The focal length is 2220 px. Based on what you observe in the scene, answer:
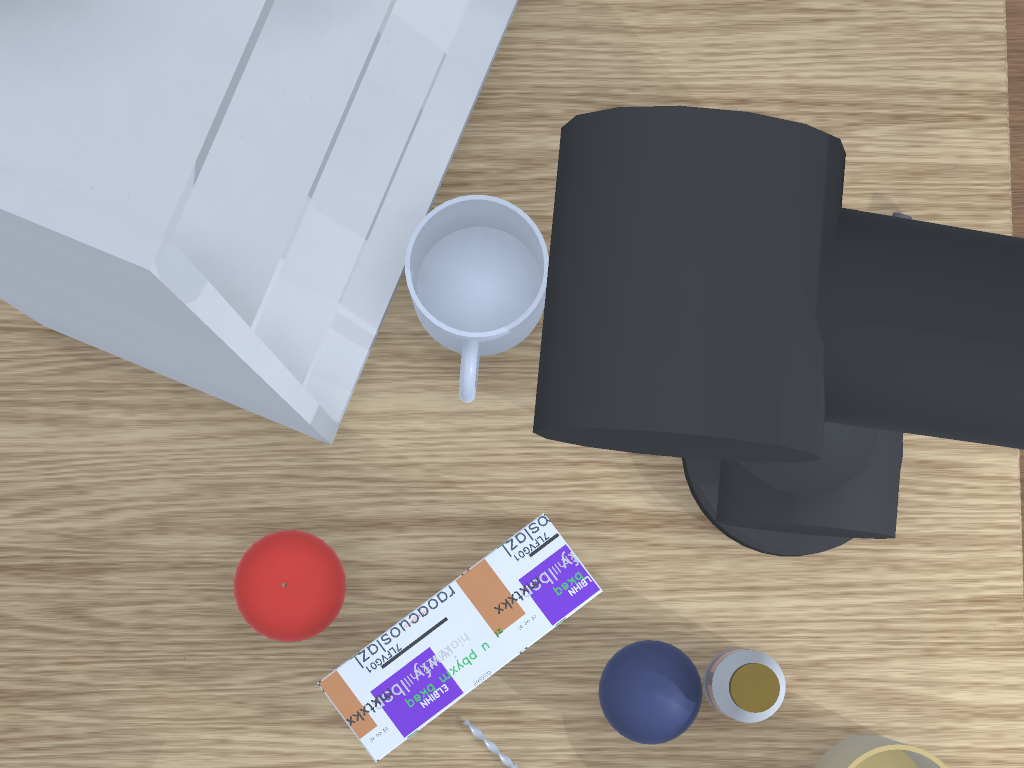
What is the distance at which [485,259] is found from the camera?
4.883ft

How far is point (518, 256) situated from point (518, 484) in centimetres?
15.3

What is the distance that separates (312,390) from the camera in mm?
1470

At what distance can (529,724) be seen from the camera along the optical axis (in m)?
1.460

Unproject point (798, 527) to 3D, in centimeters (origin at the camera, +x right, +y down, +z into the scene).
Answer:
(17.1, 8.6, 132.8)

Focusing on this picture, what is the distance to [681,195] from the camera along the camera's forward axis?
0.793 metres

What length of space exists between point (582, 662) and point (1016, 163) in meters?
0.917

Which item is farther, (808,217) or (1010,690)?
(1010,690)

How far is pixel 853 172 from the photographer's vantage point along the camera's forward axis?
149.9 centimetres

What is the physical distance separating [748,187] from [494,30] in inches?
28.64

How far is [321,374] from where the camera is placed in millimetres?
1471

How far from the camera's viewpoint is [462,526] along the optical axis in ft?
4.835

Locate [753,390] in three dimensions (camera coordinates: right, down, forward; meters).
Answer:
(0.086, 0.002, 0.790)

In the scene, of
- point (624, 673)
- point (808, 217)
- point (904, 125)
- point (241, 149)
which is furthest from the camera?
point (904, 125)

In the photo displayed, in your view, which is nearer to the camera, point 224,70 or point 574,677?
point 224,70

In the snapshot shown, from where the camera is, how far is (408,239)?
148.0 centimetres

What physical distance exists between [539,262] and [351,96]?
47.4 centimetres
